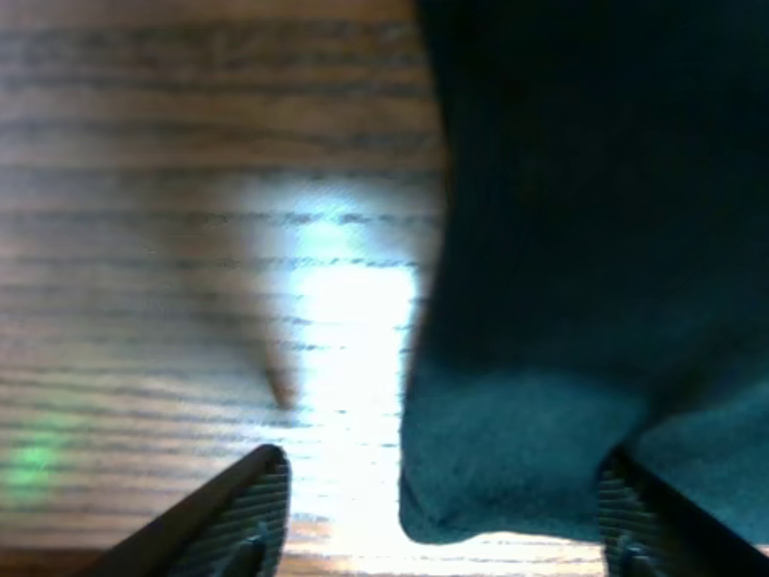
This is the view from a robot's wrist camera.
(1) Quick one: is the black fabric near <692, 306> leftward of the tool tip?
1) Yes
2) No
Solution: 2) No
